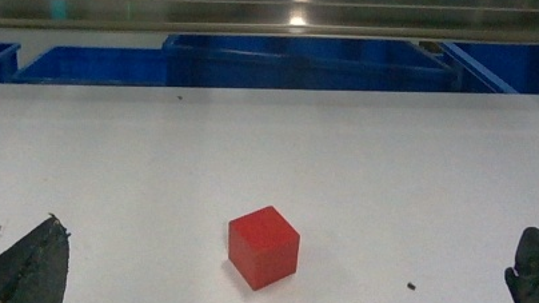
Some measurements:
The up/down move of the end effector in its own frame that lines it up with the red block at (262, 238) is 17cm down.
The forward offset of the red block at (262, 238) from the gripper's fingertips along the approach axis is 19cm.
